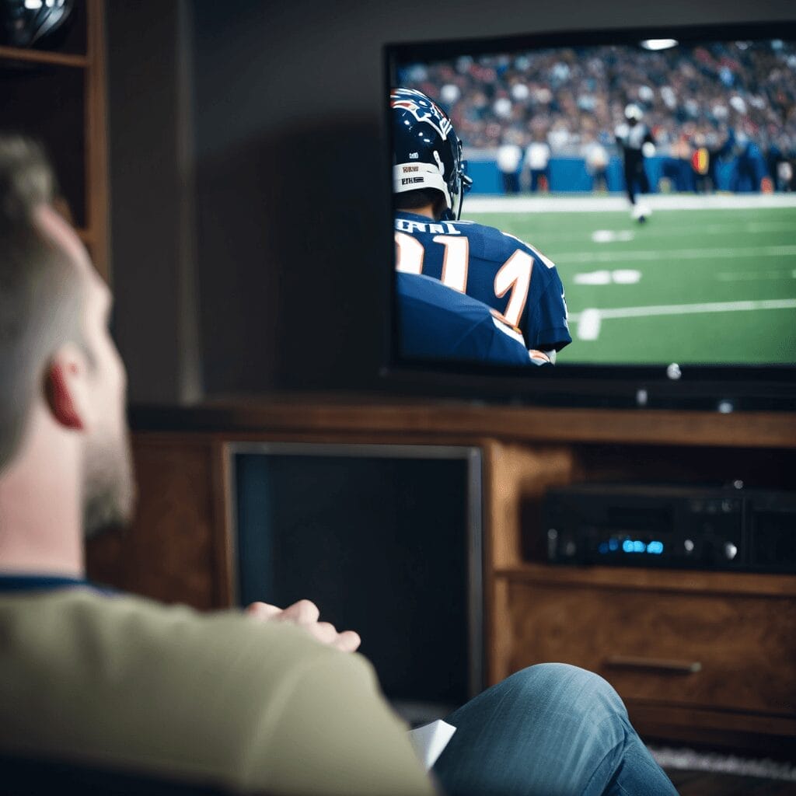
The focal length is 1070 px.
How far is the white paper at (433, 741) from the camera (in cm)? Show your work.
Edge pixels: (454, 726), (426, 769)
Actual size ≈ 5.2 cm
Size in pixels = √((454 - 426)² + (769 - 726)²) = 51 px
Depth = focal length × actual size / size in pixels = 1070 × 5.2 / 51 = 109.1 cm
